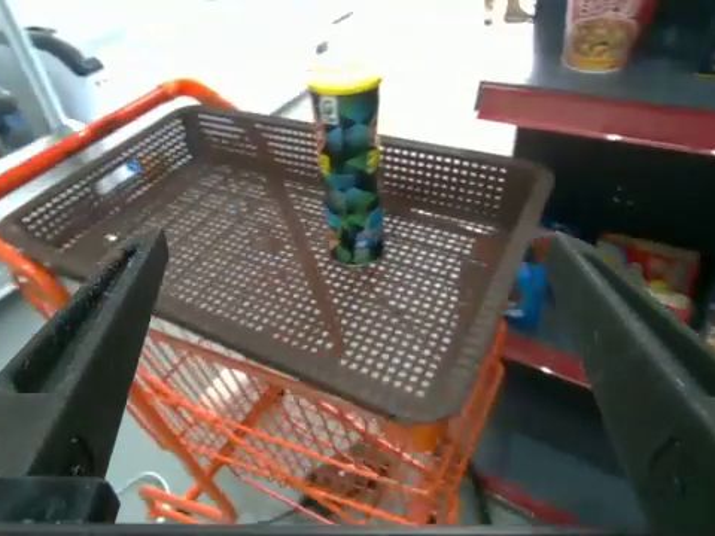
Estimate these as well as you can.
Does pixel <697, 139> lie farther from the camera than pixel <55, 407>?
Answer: yes
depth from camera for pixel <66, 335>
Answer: roughly 8.6 centimetres
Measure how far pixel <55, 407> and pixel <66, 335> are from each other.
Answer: roughly 2.0 centimetres
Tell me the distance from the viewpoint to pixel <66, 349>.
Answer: roughly 8.4 centimetres
